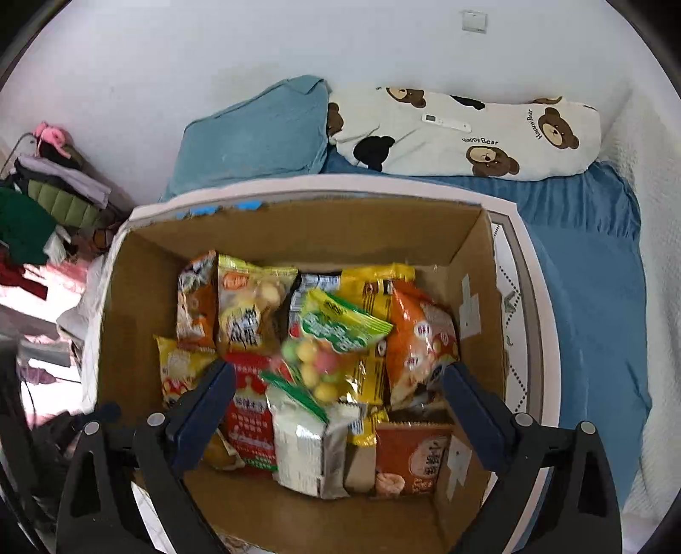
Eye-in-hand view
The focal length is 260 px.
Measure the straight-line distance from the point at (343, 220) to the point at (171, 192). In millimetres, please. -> 1043 millimetres
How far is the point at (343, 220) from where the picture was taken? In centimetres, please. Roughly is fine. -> 19 centimetres
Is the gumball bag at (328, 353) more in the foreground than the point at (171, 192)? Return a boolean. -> true
